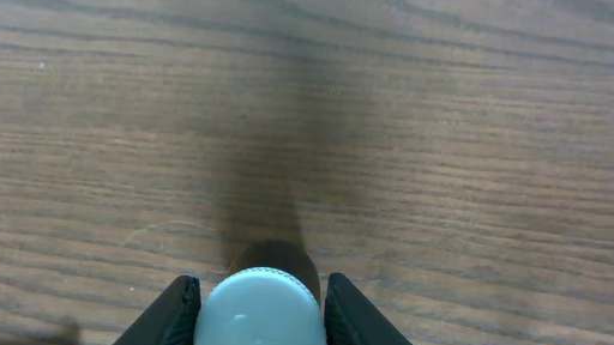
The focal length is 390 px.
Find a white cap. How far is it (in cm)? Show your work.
Position in the image: (262, 334)
Endpoints: (197, 319), (323, 319)
Apparent size = 323 - 197 = 126 px
Actual size ~ 2.7 cm
Distance = focal length * actual size / apparent size = 390 * 2.7 / 126 = 8.4 cm
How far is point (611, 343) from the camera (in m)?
0.18
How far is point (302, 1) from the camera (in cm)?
24.4
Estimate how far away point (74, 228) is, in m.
0.21
